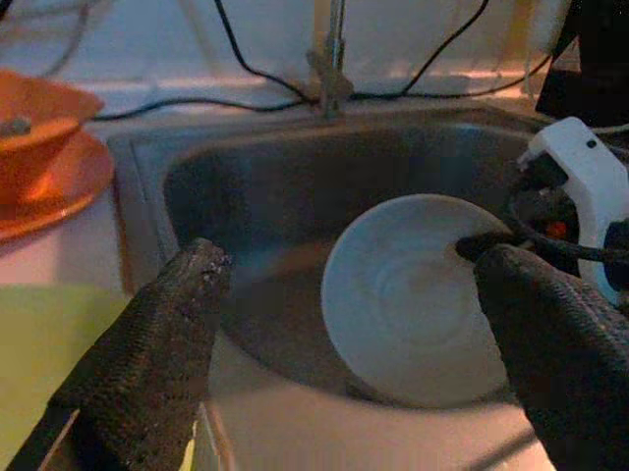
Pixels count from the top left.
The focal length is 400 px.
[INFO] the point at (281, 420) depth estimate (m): 0.16
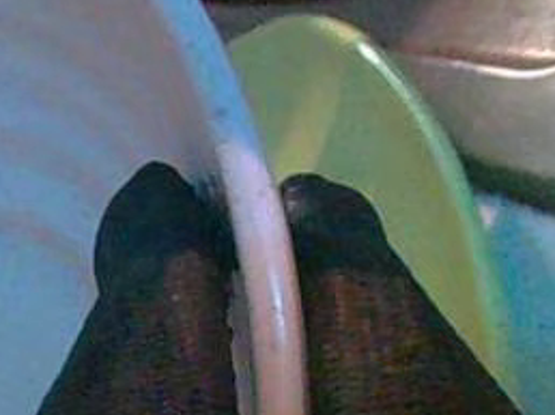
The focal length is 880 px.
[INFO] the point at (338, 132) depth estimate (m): 0.18
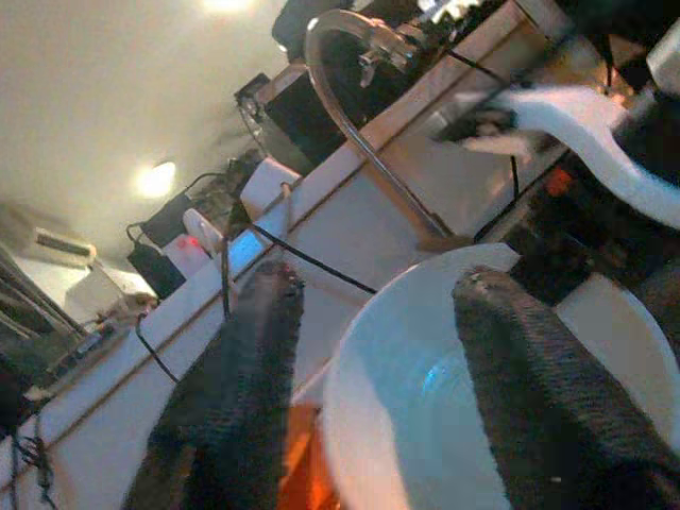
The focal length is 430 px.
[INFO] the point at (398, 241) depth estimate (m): 0.61
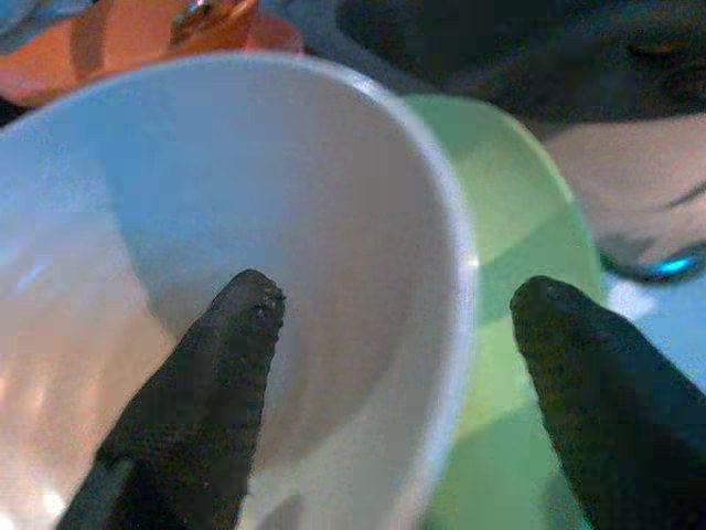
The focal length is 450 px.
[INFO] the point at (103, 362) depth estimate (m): 0.15
